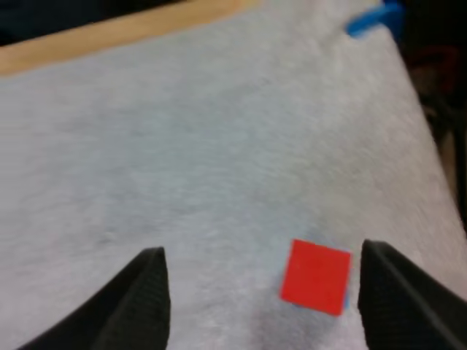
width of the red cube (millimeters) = 39
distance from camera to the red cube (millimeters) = 281
